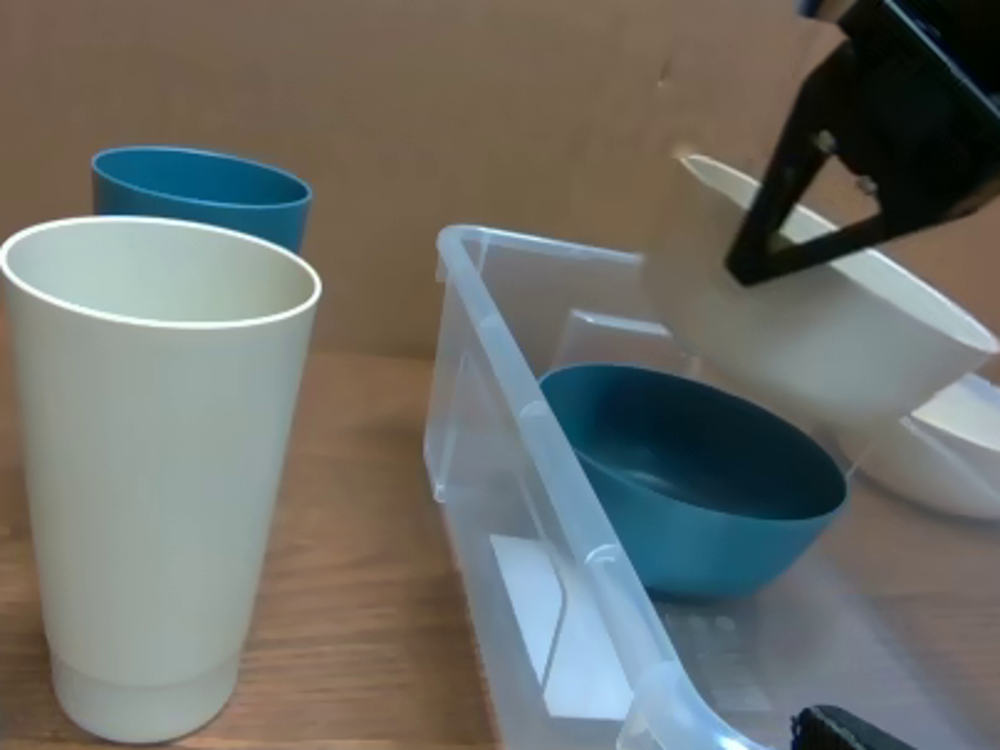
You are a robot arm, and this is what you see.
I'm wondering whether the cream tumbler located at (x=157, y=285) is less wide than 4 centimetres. No
